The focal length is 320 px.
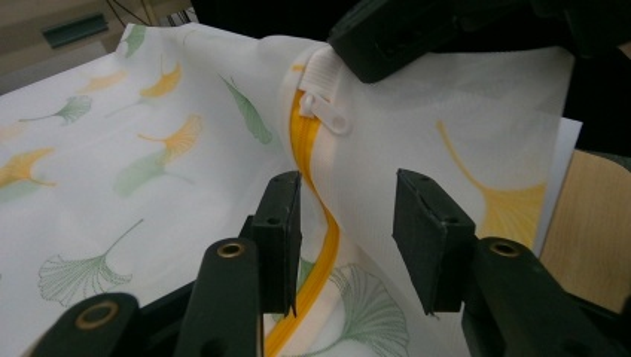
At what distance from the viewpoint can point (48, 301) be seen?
6.73 inches

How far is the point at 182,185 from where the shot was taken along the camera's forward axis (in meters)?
0.228

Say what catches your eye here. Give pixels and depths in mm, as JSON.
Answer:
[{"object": "yellow zipper", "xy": [307, 148], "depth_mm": 138}]

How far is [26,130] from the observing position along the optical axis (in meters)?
0.291

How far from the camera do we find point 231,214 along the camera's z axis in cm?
20.5

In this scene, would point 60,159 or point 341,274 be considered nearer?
point 341,274

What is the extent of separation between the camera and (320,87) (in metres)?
0.129

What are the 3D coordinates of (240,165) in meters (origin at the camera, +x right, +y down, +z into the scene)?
(-0.056, -0.010, 0.239)

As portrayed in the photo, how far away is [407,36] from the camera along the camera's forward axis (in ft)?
0.356

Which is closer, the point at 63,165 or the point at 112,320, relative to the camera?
the point at 112,320

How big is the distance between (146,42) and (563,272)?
44.0 cm

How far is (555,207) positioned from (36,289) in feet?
1.037

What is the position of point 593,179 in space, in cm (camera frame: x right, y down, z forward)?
(19.4, 0.0, 22.4)

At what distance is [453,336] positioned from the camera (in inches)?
5.55

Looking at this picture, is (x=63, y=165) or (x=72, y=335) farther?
(x=63, y=165)

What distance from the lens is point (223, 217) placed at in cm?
20.4

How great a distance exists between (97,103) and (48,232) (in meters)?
0.165
